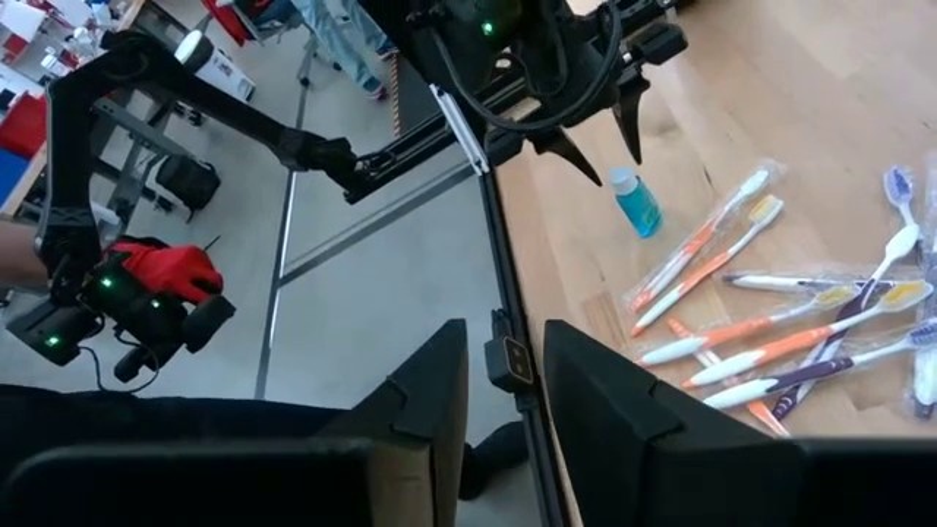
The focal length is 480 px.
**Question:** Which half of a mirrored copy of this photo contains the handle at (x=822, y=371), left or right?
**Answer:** left

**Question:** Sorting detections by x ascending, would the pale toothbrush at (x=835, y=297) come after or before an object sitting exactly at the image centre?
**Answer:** after

